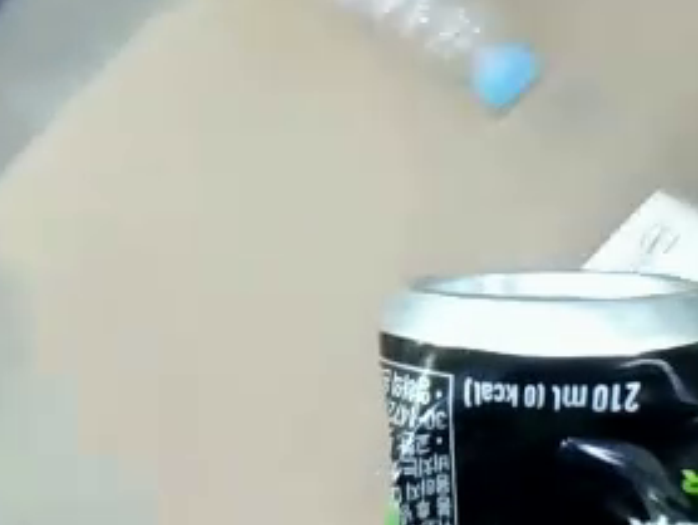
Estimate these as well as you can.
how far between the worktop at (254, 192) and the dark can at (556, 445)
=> 462 mm
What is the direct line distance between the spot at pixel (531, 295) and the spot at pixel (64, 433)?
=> 1603 mm
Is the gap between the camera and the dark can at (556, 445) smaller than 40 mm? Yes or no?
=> no
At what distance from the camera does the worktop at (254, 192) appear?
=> 555 mm
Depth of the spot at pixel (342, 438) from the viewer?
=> 513 mm
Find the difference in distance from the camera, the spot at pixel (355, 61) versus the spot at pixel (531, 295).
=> 430 mm
